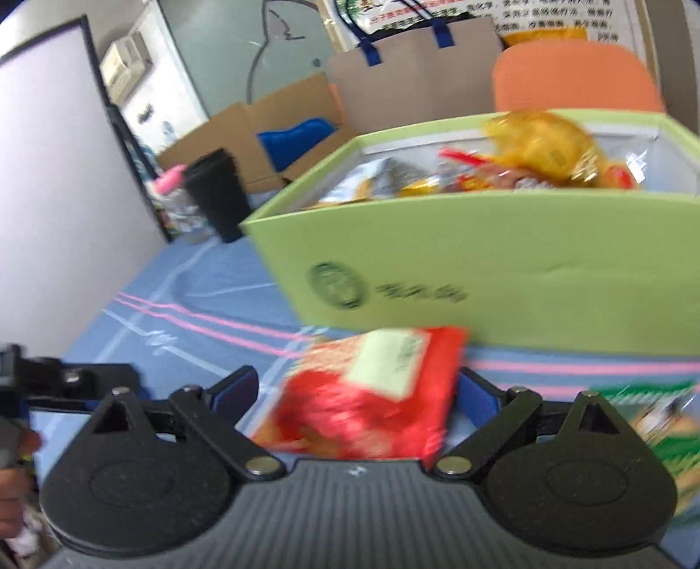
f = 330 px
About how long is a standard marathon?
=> About 42 kilometres
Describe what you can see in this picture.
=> A black two-fingered gripper is positioned around a red packet on a blue cloth with pink and white lines, in front of an open green box holding packaged snacks.
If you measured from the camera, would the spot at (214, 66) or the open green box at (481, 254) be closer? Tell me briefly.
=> the open green box at (481, 254)
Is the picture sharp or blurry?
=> Somewhat blurry
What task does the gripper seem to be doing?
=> Picking up a snack packet
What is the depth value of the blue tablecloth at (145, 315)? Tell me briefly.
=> Around 36.9 centimeters.
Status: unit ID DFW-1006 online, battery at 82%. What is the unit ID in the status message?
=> The unit ID is DFW-1006.
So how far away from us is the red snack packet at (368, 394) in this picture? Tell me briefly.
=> Its depth is about 13.8 centimeters.
